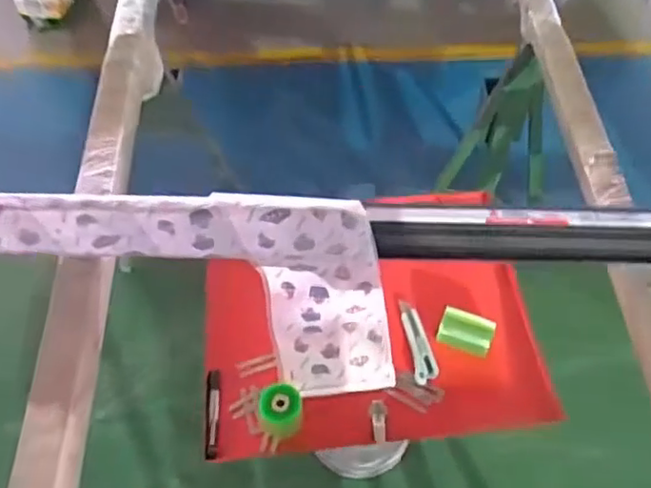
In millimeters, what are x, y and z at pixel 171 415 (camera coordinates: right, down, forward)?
(-433, 482, 1714)

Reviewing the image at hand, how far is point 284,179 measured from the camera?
1.927m

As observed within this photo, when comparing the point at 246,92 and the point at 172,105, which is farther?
the point at 246,92

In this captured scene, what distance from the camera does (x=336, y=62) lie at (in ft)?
8.932

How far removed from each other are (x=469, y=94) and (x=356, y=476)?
1549mm

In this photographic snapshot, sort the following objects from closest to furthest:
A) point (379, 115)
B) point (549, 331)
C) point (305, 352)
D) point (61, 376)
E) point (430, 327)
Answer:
point (61, 376) < point (305, 352) < point (430, 327) < point (549, 331) < point (379, 115)

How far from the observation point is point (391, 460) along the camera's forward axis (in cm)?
155.4

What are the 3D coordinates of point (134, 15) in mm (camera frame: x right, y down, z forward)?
(-389, -465, 1241)

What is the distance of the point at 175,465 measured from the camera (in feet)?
5.464

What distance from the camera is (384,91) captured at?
8.383 feet

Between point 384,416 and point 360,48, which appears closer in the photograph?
point 384,416

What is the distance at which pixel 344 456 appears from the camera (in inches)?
61.06

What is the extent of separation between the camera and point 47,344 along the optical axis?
0.786 meters

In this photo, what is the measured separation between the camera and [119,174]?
1.000 m

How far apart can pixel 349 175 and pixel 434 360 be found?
3.224 ft

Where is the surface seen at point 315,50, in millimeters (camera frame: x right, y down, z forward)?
(-45, -866, 2733)

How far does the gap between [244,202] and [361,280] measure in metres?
0.202

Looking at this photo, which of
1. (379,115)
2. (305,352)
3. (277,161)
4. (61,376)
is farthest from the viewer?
(379,115)

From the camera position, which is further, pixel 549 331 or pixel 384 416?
pixel 549 331

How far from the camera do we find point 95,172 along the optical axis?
96.7 centimetres

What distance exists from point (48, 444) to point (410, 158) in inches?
55.26

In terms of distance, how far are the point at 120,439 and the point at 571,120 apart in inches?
53.14

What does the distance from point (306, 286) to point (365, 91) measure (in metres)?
1.840
